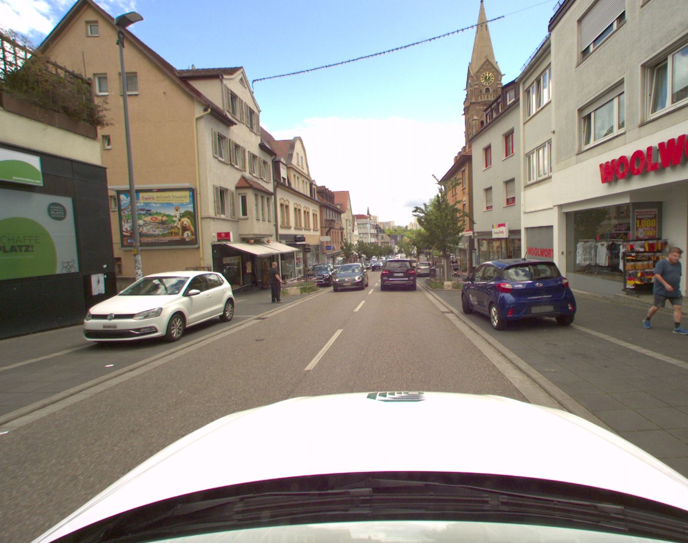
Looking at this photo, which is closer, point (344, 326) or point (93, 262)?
point (344, 326)

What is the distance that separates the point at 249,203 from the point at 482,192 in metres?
15.4

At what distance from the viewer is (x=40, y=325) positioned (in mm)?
9808

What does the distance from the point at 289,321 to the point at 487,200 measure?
18506 millimetres

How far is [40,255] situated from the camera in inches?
387

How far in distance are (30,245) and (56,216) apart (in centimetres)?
104

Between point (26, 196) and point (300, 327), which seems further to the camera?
point (26, 196)

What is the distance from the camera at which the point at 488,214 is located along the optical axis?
22571mm

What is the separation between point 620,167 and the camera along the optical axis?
8.35 m

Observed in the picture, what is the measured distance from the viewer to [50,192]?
9.97 metres

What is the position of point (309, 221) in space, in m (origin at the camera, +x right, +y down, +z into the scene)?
(-3.52, -5.40, 38.94)

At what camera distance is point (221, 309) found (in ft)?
33.2

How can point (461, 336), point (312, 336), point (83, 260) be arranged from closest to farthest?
point (461, 336) → point (312, 336) → point (83, 260)

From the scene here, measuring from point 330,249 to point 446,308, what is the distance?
36691mm

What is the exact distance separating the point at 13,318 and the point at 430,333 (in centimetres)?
955

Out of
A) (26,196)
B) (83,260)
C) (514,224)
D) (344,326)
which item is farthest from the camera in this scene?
(514,224)

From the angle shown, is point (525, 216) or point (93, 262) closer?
point (93, 262)

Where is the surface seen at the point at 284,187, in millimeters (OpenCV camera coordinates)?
(-4678, -6855, 29534)

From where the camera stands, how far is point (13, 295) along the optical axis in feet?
30.2

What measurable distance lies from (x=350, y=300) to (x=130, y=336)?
8192mm

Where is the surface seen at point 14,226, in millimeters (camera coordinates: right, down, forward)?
(-7582, -1060, 9280)

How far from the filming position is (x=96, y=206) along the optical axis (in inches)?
450

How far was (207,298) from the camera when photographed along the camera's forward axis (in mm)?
9390
